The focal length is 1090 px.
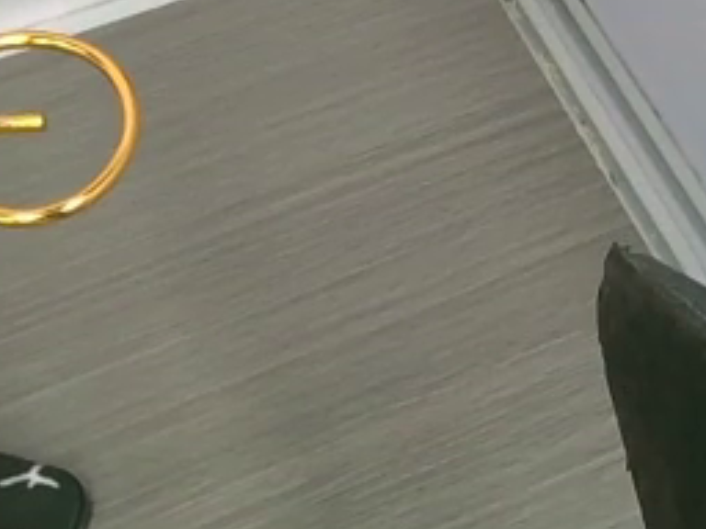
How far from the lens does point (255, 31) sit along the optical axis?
1.962 feet

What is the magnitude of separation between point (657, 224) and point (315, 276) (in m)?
0.177

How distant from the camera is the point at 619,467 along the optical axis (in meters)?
0.498

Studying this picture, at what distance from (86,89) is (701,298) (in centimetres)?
50.7

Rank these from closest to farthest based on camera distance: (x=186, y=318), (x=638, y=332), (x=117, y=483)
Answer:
(x=638, y=332)
(x=117, y=483)
(x=186, y=318)

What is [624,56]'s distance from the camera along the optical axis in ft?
2.075

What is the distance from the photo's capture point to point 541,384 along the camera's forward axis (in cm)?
51.4

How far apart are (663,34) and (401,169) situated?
0.162 meters

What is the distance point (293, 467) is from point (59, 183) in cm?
19.4

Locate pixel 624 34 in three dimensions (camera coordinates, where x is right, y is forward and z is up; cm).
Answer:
(15.7, 62.3, 13.3)

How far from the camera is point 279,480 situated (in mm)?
496

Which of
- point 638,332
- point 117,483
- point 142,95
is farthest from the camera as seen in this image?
point 142,95

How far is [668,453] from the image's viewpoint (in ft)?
0.415

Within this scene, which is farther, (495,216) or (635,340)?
(495,216)

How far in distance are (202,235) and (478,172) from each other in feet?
0.475

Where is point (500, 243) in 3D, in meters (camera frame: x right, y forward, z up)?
(0.073, 0.544, 0.011)

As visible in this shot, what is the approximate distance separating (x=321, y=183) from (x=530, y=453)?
16.8cm

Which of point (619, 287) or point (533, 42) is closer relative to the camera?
point (619, 287)

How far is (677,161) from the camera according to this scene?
60.9 centimetres

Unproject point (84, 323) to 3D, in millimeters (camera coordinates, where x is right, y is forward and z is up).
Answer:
(-131, 527, -28)

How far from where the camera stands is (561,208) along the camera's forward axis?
551 millimetres

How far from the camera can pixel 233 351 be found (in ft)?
1.711

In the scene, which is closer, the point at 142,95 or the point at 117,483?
the point at 117,483
